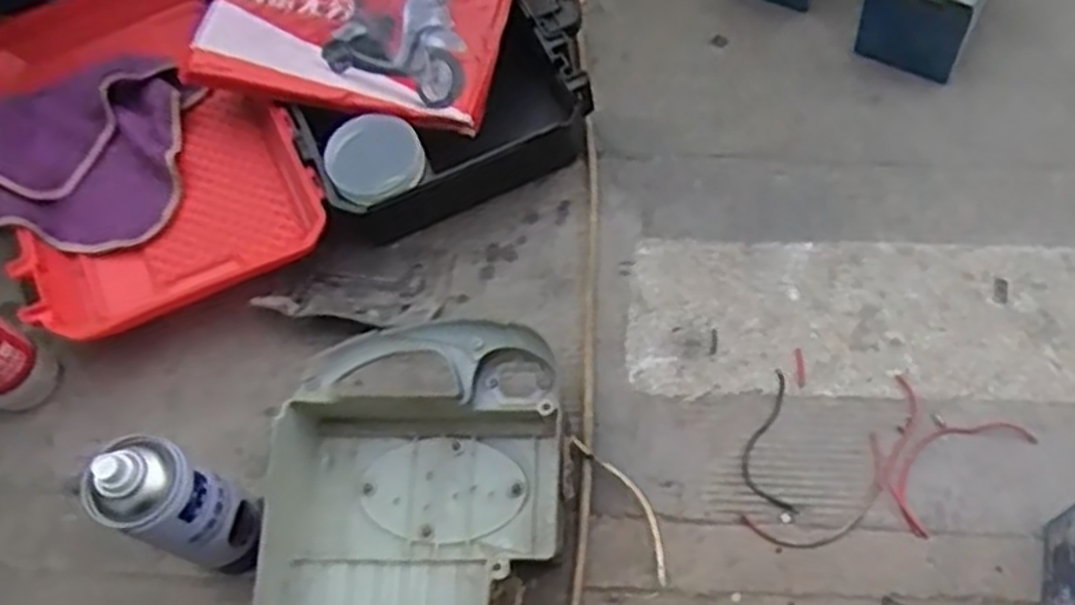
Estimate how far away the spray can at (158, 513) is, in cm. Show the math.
Edge pixels: (85, 465), (259, 539)
Actual size: about 13.7 cm
Apparent size = sqrt((259 - 85)^2 + (539 - 465)^2) = 189 px
Focal length: about 920 px
Depth = focal length * actual size / apparent size = 920 * 13.7 / 189 = 66.7 cm
